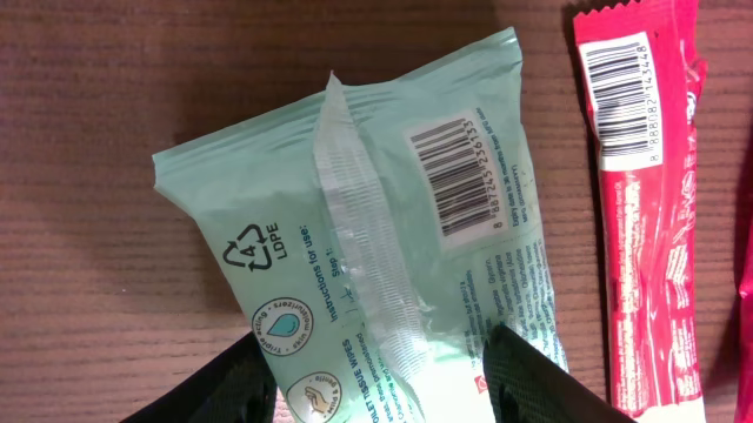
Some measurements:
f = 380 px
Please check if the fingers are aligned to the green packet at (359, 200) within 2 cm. No
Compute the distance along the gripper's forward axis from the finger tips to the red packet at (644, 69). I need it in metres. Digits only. 0.028
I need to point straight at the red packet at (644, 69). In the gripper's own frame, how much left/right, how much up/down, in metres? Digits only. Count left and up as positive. -0.066, 0.063
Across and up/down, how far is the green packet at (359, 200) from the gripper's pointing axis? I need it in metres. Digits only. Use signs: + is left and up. 0.003, 0.038
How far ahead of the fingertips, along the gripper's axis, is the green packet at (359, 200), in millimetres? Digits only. 6
